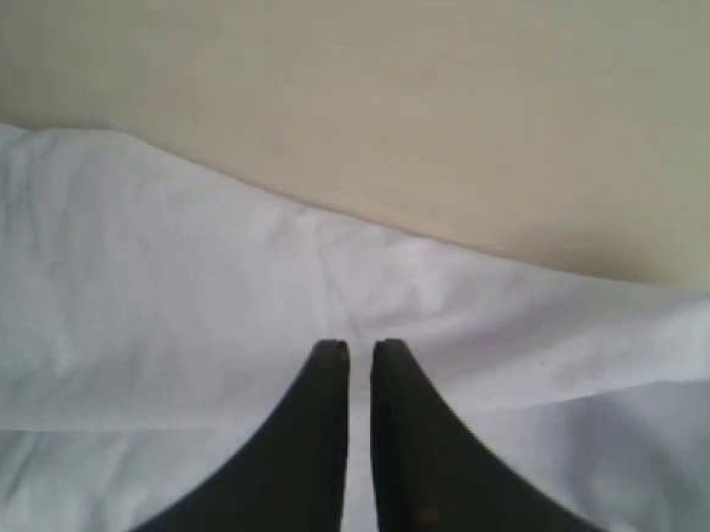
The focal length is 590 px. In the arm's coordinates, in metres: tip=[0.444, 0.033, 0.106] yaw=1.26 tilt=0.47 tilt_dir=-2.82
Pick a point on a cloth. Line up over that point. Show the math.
Cloth: at (157, 295)
Going straight down, the gripper lands at: (441, 303)
Gap right in the image ≈ -0.132 m
Gap up in the image ≈ -0.002 m
Image right, in the arm's axes = (cos(yaw), sin(yaw)) = (cos(1.26), sin(1.26)) = (0.306, 0.952)
Image up, in the arm's axes = (-sin(yaw), cos(yaw)) = (-0.952, 0.306)
Move = gap right · image right + gap up · image up = -0.132 · (0.306, 0.952) + (-0.002) · (-0.952, 0.306) = (-0.038, -0.126) m
New position = tip + move = (0.444, 0.033) + (-0.038, -0.126) = (0.406, -0.093) m
Distance to move = √((-0.038)² + (-0.126)²) = 0.132 m
Lined up before moving (within 0.02 m)? 0.132 ≥ 0.02, so no
